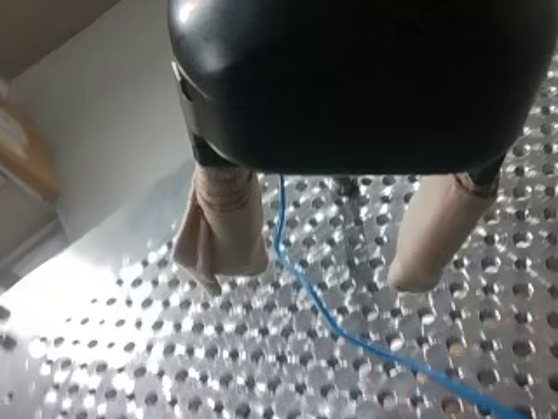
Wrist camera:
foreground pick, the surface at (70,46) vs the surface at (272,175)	The surface at (272,175)
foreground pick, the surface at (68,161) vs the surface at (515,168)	The surface at (515,168)
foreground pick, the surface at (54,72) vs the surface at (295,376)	The surface at (295,376)
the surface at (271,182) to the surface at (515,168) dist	5.8 inches
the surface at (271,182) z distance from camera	13.6 inches
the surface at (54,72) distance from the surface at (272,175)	78.0 inches
